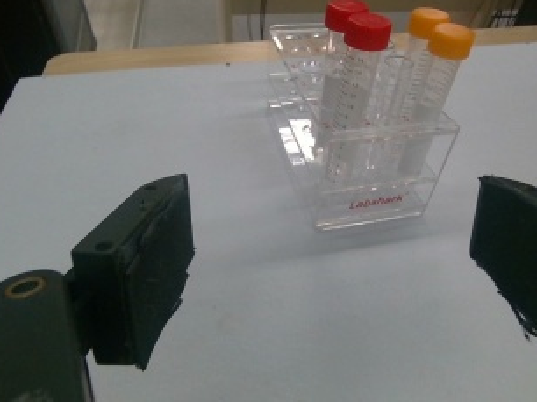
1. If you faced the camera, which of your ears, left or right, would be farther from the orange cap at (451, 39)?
right
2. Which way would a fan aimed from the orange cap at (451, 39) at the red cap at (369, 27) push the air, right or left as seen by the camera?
left
